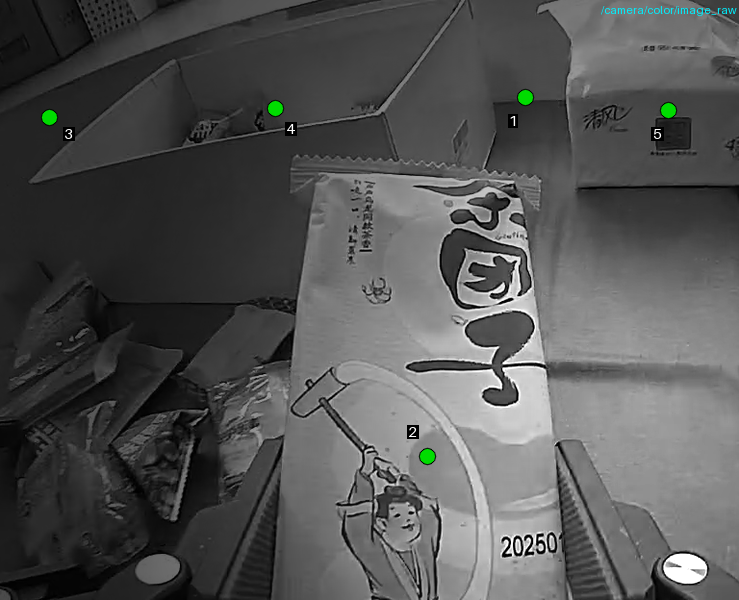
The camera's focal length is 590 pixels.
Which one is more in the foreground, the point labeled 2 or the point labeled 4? the point labeled 2
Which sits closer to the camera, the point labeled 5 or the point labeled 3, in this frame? the point labeled 5
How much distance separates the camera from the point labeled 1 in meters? 0.486 m
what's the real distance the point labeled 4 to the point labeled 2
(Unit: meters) 0.453 m
